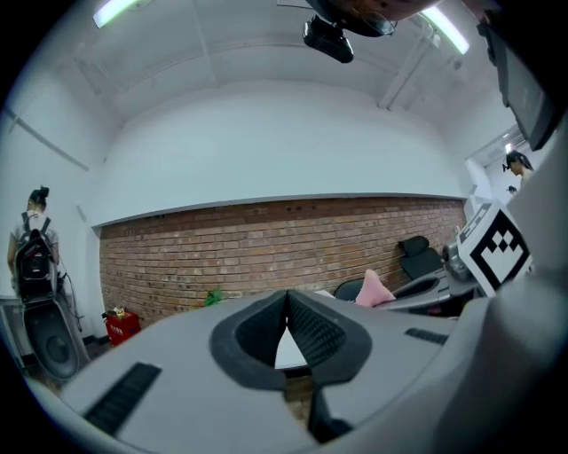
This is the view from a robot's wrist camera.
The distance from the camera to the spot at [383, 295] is 14 cm.
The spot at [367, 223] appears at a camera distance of 101 cm.
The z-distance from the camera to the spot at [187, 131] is 92 cm.
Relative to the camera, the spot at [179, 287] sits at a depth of 80 cm.
